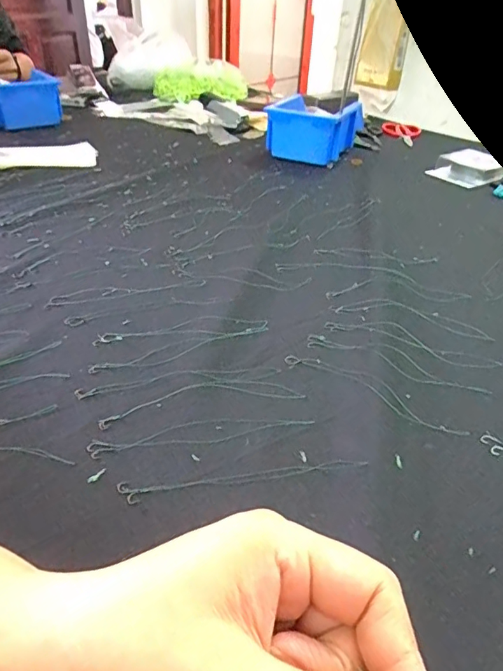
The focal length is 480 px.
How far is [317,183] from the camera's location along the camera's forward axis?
0.726 m

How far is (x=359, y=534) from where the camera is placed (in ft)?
0.883

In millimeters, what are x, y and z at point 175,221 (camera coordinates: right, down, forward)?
(-95, -142, 597)

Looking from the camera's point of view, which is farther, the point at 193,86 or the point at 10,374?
the point at 193,86

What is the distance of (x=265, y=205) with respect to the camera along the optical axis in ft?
2.125

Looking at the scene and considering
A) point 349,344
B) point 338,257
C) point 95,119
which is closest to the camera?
point 349,344

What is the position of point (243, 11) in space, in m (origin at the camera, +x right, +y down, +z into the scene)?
(-0.040, -1.635, 2.419)

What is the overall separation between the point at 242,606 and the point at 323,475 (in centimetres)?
16.8

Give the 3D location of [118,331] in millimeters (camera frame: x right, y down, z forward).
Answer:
(-116, -4, 418)

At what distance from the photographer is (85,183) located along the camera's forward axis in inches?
27.13

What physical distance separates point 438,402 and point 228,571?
26.1 centimetres

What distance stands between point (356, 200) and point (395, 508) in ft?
1.608

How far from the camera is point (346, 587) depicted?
0.150m

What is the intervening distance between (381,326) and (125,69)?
3.600 feet

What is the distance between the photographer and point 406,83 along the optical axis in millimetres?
1823

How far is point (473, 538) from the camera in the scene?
272mm

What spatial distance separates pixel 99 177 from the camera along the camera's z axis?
2.328 ft

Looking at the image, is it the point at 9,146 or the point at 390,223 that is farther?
the point at 9,146

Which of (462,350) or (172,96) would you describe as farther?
(172,96)

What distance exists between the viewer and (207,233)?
22.95 inches

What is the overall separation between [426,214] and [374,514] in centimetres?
47.9

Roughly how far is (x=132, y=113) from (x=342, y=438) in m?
0.976

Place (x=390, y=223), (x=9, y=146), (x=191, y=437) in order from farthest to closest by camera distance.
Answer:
(x=9, y=146) → (x=390, y=223) → (x=191, y=437)
